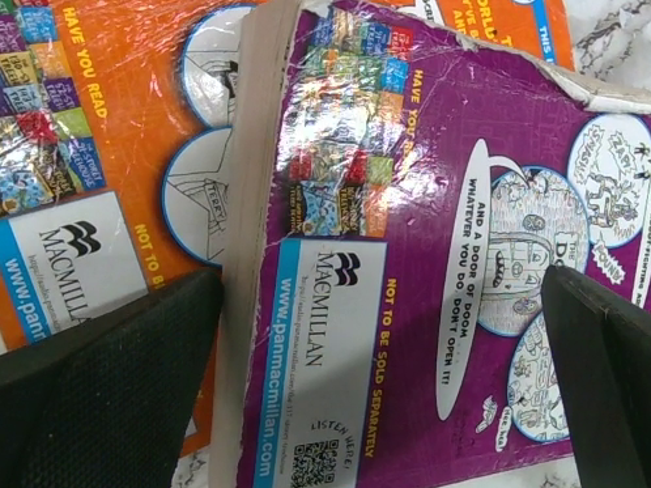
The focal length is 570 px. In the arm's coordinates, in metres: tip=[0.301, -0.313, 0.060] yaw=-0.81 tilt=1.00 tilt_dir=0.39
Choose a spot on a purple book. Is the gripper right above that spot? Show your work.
Purple book: at (469, 168)
Going straight down, the gripper lands at: (380, 278)
Offset right in the picture ≈ 0.022 m
Offset up in the picture ≈ 0.030 m
Picture right, in the arm's axes = (cos(yaw), sin(yaw)) = (cos(-0.81), sin(-0.81)) = (0.689, -0.724)
Picture up, in the arm's axes = (-sin(yaw), cos(yaw)) = (0.724, 0.689)
Move = offset right * picture right + offset up * picture up = 0.022 * (0.689, -0.724) + 0.030 * (0.724, 0.689) = (0.037, 0.005) m
Goal = tip + move = (0.301, -0.313) + (0.037, 0.005) = (0.338, -0.308) m
Length of the move = sqrt(0.037^2 + 0.005^2) = 0.037 m
Lined up (within 0.02 m)? 0.037 >= 0.02, so no
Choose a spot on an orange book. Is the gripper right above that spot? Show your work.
Orange book: at (66, 50)
Going straight down, the gripper lands at: (380, 278)
Offset right in the picture ≈ -0.073 m
Offset up in the picture ≈ 0.056 m
Picture right, in the arm's axes = (cos(yaw), sin(yaw)) = (cos(-0.81), sin(-0.81)) = (0.689, -0.724)
Picture up, in the arm's axes = (-sin(yaw), cos(yaw)) = (0.724, 0.689)
Move = offset right * picture right + offset up * picture up = -0.073 * (0.689, -0.724) + 0.056 * (0.724, 0.689) = (-0.010, 0.091) m
Goal = tip + move = (0.301, -0.313) + (-0.010, 0.091) = (0.291, -0.222) m
Length of the move = sqrt((-0.010)^2 + 0.091^2) = 0.092 m
Lined up (within 0.02 m)? 0.092 >= 0.02, so no
